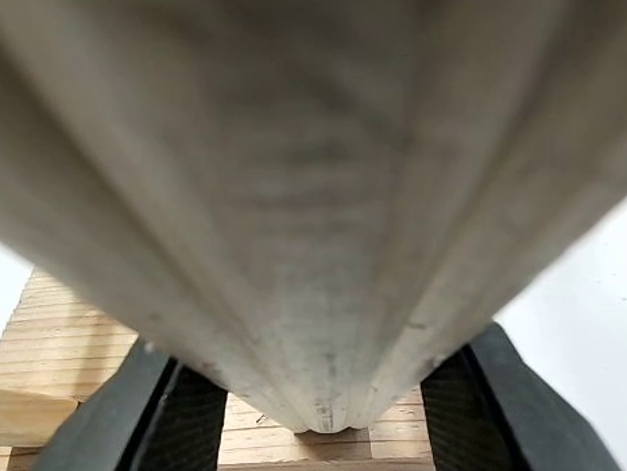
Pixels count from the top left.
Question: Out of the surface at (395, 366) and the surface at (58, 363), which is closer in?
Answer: When the surface at (395, 366) and the surface at (58, 363) are compared by distance to the camera, the closer is the surface at (395, 366).

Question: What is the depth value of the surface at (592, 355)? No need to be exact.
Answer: Judging by eye, the surface at (592, 355) is 22 cm from the camera.

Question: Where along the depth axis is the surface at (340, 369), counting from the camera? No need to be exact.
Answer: The surface at (340, 369) appears at a camera distance of 7 cm.

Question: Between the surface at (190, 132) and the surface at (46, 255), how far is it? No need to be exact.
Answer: Measured in 3D, the distance from the surface at (46, 255) to the surface at (190, 132) is 2 cm.

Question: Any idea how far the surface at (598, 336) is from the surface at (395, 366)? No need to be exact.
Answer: Measured point to point, the surface at (598, 336) and the surface at (395, 366) are 21 cm apart.

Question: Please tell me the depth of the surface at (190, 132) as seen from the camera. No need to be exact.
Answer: The camera's distance to the surface at (190, 132) comes out to 4 cm.

